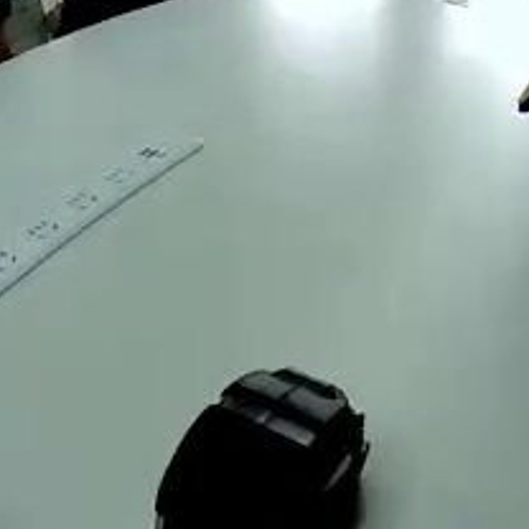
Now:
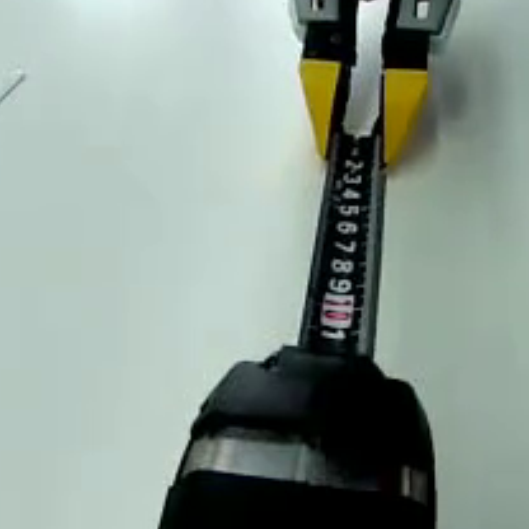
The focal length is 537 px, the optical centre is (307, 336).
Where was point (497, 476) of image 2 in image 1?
[450, 523]
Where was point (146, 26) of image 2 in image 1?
[312, 125]
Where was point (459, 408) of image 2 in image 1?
[441, 468]
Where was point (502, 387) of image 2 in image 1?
[481, 464]
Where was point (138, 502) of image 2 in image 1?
hidden
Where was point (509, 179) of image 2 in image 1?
out of view
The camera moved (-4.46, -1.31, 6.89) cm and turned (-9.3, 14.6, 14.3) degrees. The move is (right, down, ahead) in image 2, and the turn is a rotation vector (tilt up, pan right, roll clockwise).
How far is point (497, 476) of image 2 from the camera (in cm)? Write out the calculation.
Same point in image 1: (450, 523)
Lens distortion: too large to triangulate
Estimated depth ≈ 16.4 cm
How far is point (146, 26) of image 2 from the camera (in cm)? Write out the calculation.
Same point in image 1: (312, 125)
Lens distortion: too large to triangulate
Estimated depth ≈ 35.2 cm
